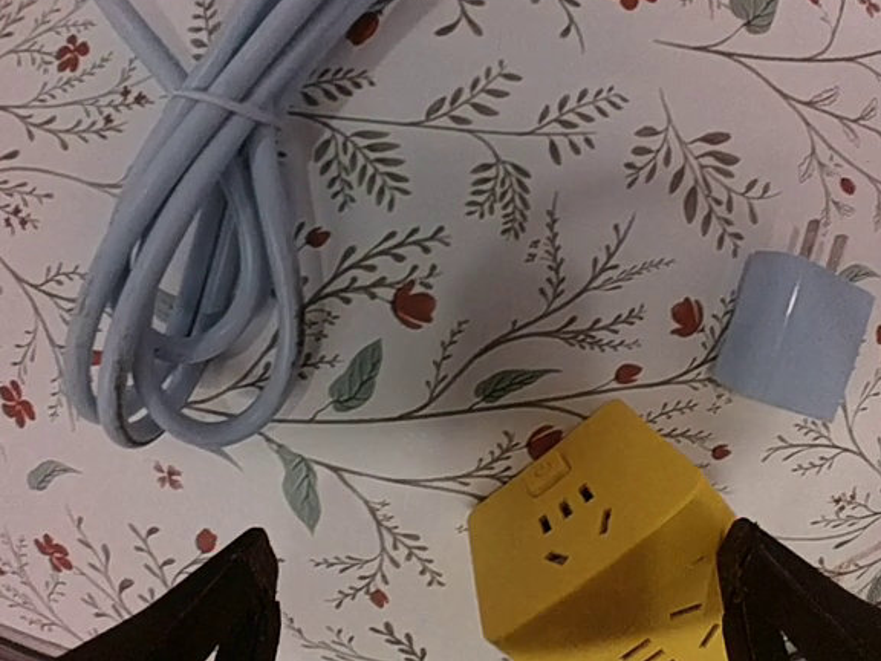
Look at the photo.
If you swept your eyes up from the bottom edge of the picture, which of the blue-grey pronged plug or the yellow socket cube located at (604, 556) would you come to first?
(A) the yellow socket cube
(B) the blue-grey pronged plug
A
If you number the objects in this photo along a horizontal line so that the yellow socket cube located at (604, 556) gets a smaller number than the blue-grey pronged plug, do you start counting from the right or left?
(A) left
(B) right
A
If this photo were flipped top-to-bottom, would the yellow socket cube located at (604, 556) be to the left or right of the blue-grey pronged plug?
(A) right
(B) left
B
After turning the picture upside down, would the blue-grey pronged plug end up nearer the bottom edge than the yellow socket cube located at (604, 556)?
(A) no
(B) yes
B
